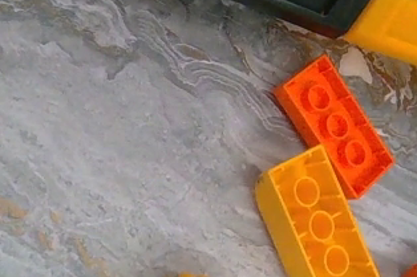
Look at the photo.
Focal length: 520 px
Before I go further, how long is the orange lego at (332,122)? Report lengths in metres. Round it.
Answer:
I make the orange lego at (332,122) about 0.06 metres.
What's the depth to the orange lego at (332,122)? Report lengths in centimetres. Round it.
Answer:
25 centimetres.
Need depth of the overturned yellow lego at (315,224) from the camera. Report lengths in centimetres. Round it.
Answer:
It's roughly 23 centimetres from the lens.
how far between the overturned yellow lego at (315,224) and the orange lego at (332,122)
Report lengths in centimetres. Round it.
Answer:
I'd say 5 centimetres.
